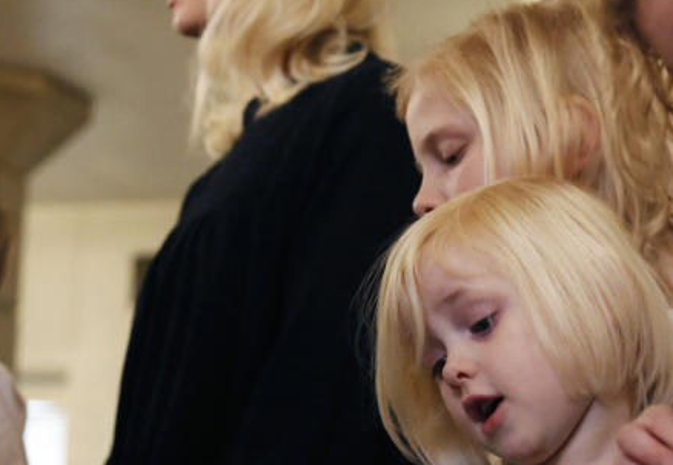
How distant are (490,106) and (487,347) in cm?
41

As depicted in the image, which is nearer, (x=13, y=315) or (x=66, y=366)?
(x=13, y=315)

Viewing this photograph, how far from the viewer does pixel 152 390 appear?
2007mm

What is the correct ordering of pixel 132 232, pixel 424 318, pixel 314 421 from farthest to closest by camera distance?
pixel 132 232 > pixel 314 421 > pixel 424 318

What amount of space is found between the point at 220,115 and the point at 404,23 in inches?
190

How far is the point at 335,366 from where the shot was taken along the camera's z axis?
6.03ft

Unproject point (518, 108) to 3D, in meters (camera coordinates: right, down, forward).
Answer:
(0.21, -0.14, 1.80)

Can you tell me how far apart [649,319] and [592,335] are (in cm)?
6

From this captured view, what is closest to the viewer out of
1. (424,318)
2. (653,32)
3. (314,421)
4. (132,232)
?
(653,32)

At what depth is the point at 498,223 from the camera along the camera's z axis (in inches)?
60.1

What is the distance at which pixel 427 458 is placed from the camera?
1.64 m

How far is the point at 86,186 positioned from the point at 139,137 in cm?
161

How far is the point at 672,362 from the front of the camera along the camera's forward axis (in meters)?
1.50

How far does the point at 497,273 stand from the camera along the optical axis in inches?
59.1

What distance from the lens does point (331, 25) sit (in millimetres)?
2206

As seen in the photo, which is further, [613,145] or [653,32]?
[613,145]

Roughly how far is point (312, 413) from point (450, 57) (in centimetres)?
45

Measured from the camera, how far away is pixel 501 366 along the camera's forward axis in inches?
57.7

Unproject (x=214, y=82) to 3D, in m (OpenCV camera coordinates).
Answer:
(-0.17, -0.21, 2.22)

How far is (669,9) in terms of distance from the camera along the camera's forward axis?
1.28 meters

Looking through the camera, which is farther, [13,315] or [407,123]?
[13,315]

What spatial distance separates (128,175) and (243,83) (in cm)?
816

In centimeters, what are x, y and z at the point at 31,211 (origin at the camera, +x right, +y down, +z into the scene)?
(-218, -15, 1146)
